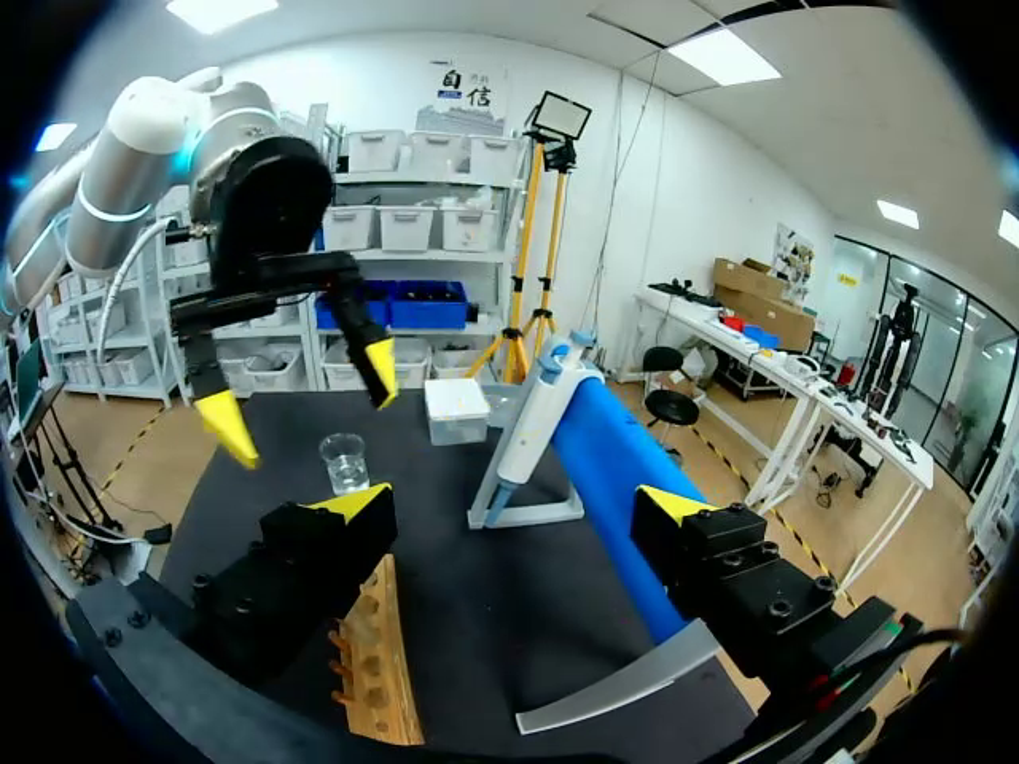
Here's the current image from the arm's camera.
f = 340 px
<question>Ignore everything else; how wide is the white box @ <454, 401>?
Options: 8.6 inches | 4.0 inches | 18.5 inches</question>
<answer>4.0 inches</answer>
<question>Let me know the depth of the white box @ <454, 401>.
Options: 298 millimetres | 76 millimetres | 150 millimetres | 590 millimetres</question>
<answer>590 millimetres</answer>
